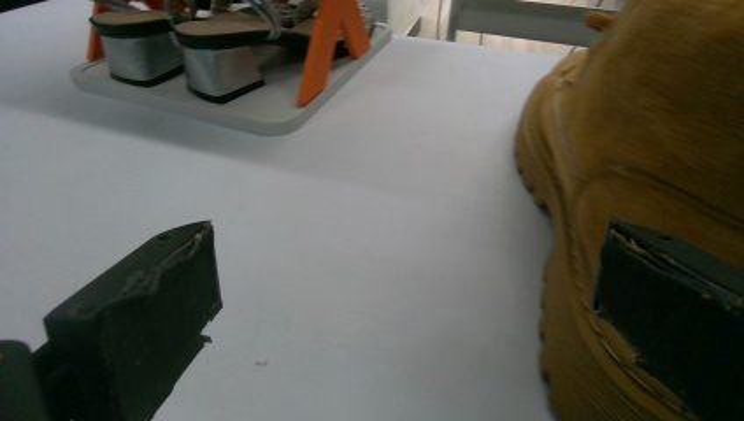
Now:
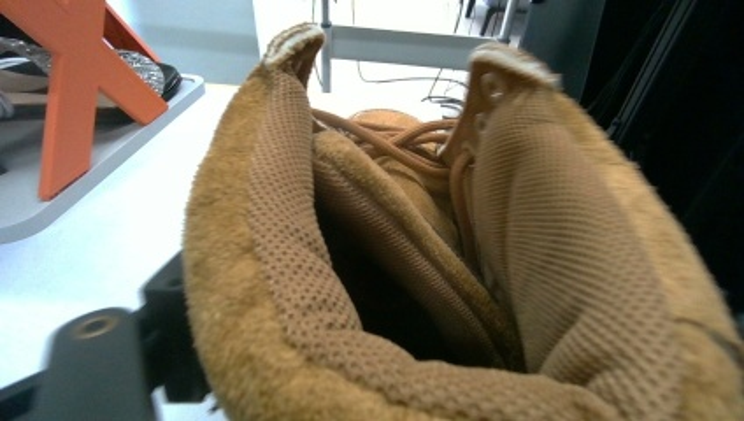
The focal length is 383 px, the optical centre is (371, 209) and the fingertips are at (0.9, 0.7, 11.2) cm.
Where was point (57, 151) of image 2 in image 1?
[314, 68]
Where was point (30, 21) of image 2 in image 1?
out of view
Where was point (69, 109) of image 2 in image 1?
[325, 34]
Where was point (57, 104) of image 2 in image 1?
[320, 28]
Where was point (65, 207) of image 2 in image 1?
[309, 116]
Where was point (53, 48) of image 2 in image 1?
out of view
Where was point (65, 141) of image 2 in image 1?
[319, 60]
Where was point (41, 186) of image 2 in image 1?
[300, 95]
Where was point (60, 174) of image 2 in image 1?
[311, 88]
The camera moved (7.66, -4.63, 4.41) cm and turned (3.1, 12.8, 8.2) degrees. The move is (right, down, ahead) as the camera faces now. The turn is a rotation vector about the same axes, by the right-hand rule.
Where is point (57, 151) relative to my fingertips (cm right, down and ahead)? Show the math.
Same point in image 1: (314, 68)
Lens distortion: small
Without the rotation = (314, 68) rotated by (-3.1, -12.8, -8.2) degrees = (205, 99)
Parallax in x = 205 - 57 = 148 px
Pixels from centre = 205 - 371 = -166 px
Depth = (focal length * move right - pixels from centre * move ahead) / parallax = (383 * 7.66 - (-166) * 4.41) / 148 = (2933.78 - (-732.06)) / 148 = 3665.84 / 148 = 24.8 cm
Right of the camera ~ -20.6 cm
Down from the camera ~ -3.8 cm
Offset = (right, down, depth) - fingertips = (-20.6, -3.8, 24.8) - (0.9, 0.7, 11.2) = (-21.5, -4.5, 13.6) cm
Would closing now pinch that exact spot? no
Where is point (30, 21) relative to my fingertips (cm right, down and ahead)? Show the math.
Same point in image 1: out of view, so can't triangulate
Depth ~ 21.7 cm
Right of the camera = (x - centre x) * depth / focal length = (30 - 371) * 21.7 / 383 = -19.3 cm
Down from the camera = (y - centre y) * depth / focal length = (21 - 209) * 21.7 / 383 = -10.7 cm
Offset = (right, down, depth) - fingertips = (-19.3, -10.7, 21.7) - (0.9, 0.7, 11.2) = (-20.2, -11.4, 10.5) cm
Would closing now pinch that exact spot? no
